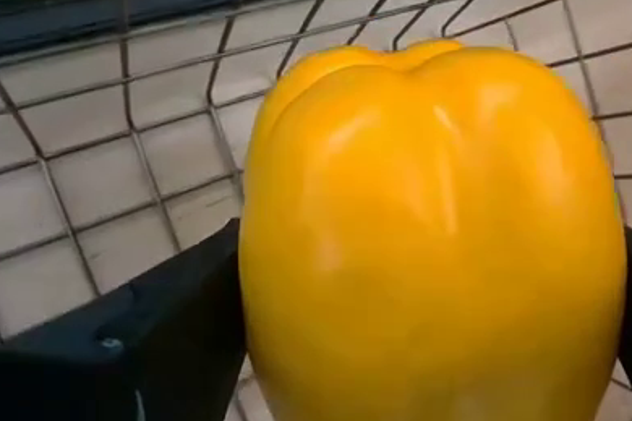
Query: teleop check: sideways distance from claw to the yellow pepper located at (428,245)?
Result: Left: 0.3 cm
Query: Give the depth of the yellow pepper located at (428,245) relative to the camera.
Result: 8.4 cm
